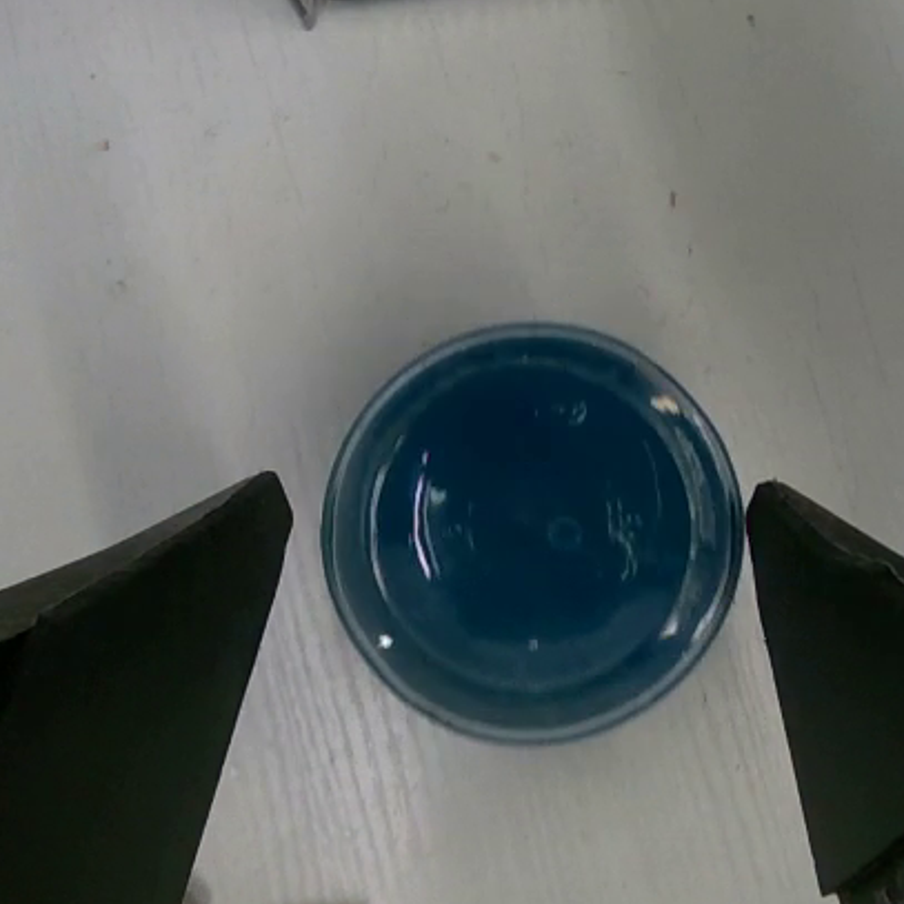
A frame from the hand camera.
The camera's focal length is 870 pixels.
What's the horizontal offset of the small round blue jar near <534, 531> from the tool tip in this view?
Answer:
right by 0.3 centimetres
